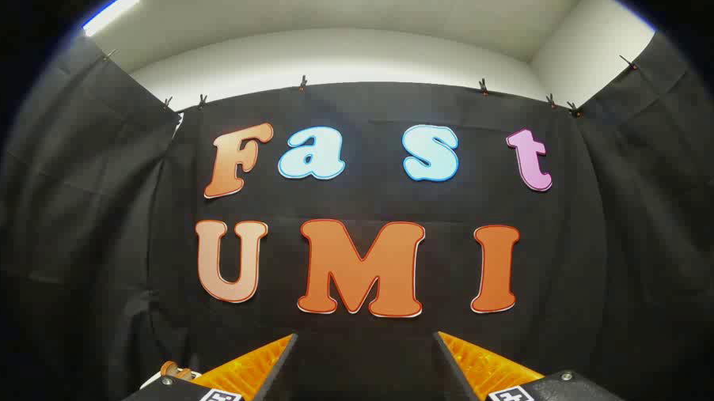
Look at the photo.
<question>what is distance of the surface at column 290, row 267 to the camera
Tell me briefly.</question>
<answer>Close to 28.0 inches.</answer>
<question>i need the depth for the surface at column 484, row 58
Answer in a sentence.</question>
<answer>It's roughly 41.2 inches from the lens.</answer>
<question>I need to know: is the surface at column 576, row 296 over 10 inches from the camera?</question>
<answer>Yes</answer>
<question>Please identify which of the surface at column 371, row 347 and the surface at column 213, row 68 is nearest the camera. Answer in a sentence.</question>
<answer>The surface at column 371, row 347 sits closer.</answer>
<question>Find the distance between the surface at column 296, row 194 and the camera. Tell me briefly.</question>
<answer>Close to 30.6 inches.</answer>
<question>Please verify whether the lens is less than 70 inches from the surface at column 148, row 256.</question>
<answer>Yes</answer>
